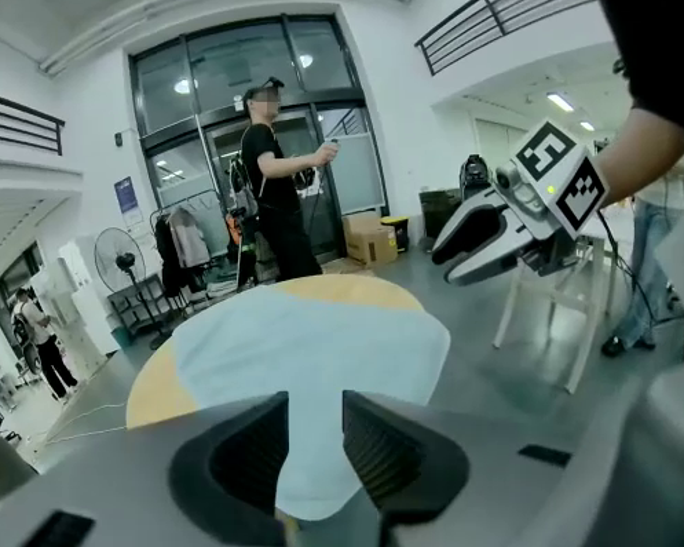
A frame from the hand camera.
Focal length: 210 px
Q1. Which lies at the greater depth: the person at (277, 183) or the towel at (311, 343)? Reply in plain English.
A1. It would be the person.

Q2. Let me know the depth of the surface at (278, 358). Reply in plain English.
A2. It's 0.30 m away.

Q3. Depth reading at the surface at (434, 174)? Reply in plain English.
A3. Roughly 3.37 m from the viewpoint.

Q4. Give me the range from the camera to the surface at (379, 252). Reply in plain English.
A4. That's 2.76 m.

